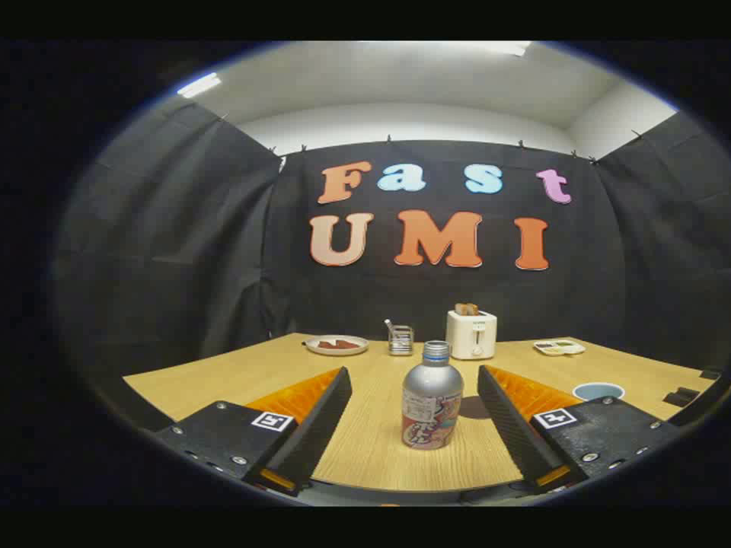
**Which is at less depth: the small metal holder at [400, 339] or the white toaster at [472, 334]?**
The white toaster.

**Between pixel [532, 440] and the wooden tabletop at [369, 450], which is at greater depth?**
The more distant is the wooden tabletop at [369, 450].

**How far back from the lens is pixel [343, 168]? No need to be exact.**
102 centimetres.

**How far away does pixel [397, 147] sit from the point where this was shot? No need to be exact.**
Its depth is about 96 centimetres.

**For my depth test, please say which of pixel [513, 325] and pixel [244, 275] is the farther object.**
Pixel [244, 275] lies farther out.

**Which has the lower depth value, pixel [378, 153] or pixel [217, 179]?**
Pixel [217, 179] is closest.

**Straight-line distance, pixel [378, 153] to the small metal holder at [400, 339]? No need to be exact.**
About 88 centimetres apart.

